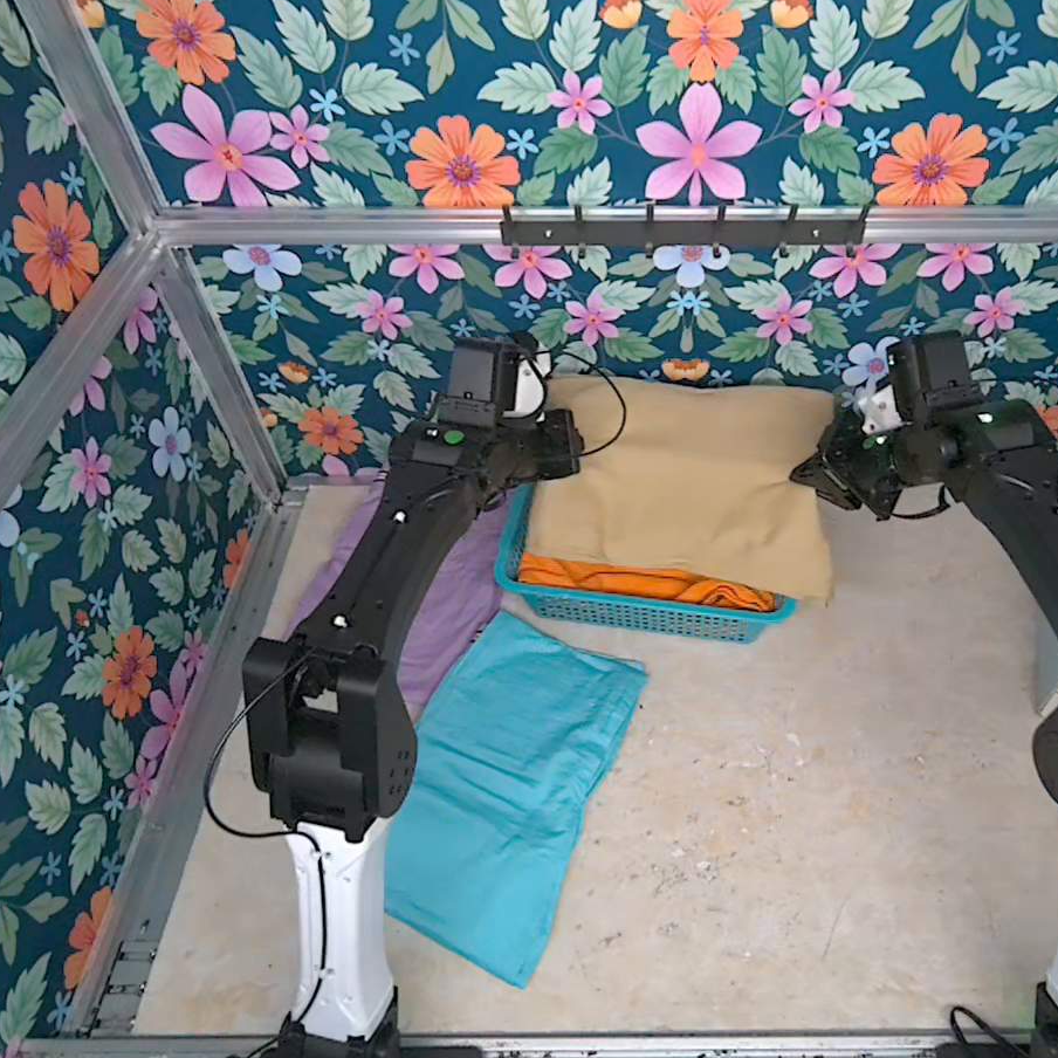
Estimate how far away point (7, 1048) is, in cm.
76.4
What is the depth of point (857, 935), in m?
0.842
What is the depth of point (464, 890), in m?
0.837
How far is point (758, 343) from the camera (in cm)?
109.9
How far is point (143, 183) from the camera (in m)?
0.912
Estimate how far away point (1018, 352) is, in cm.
111.0
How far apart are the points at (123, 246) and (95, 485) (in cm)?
26.1
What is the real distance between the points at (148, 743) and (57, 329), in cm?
46.1
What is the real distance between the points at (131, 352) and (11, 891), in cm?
56.0
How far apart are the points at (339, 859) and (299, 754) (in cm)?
8.1
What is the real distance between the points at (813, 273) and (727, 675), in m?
0.494
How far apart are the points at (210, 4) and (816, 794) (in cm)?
98.4
